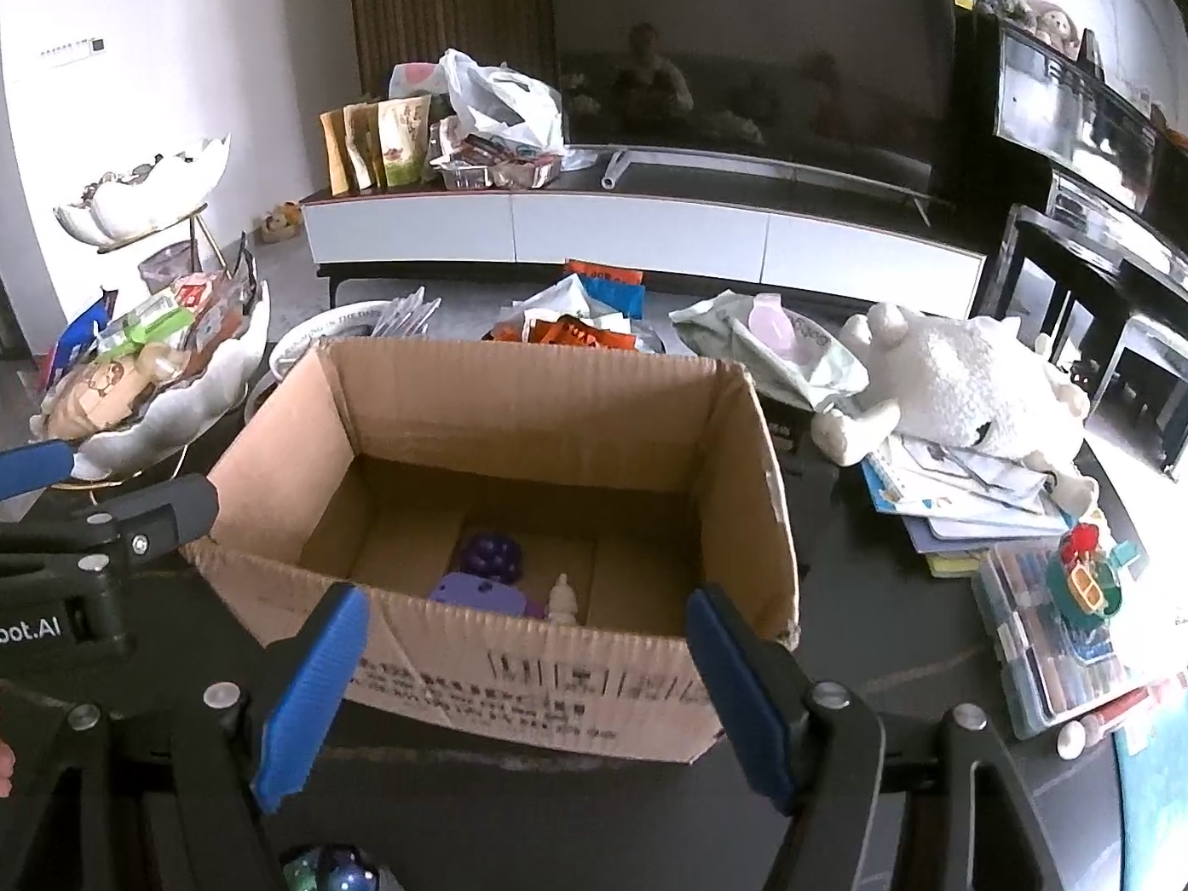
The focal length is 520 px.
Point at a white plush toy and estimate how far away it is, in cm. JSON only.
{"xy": [960, 384], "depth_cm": 30.2}
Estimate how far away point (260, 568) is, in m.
0.163
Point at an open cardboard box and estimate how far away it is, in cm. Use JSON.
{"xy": [543, 402], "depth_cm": 26.3}
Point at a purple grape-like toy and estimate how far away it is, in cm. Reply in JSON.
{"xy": [489, 555], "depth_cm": 30.9}
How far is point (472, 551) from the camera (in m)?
0.314
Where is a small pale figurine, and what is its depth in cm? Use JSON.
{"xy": [564, 598], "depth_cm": 29.6}
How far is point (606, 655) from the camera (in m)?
0.143
